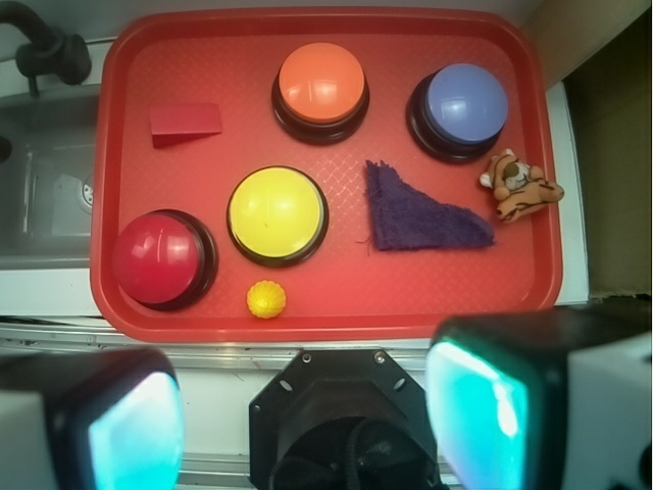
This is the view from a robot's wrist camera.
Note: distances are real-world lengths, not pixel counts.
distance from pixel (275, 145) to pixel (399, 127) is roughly 0.117 m
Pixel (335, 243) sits 0.303 m from the camera.
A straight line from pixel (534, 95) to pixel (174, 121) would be 0.340 m long.
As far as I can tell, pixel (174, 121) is 0.295 m from the camera.
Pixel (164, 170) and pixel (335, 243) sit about 0.169 m from each other.
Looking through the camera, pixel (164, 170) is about 0.304 m away.
